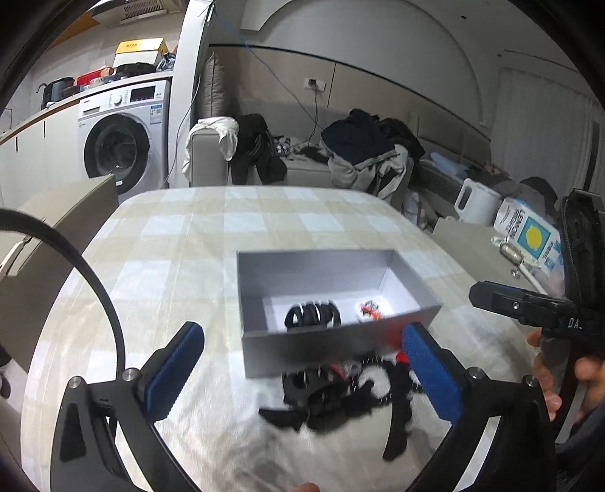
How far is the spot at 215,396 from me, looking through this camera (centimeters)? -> 15.6 cm
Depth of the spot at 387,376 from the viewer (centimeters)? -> 19.3 cm
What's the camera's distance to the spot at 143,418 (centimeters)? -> 4.2 cm
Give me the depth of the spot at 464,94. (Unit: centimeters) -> 180.3 cm
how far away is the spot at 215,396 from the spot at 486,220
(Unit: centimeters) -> 108.5 cm
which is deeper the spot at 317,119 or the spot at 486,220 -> The spot at 317,119
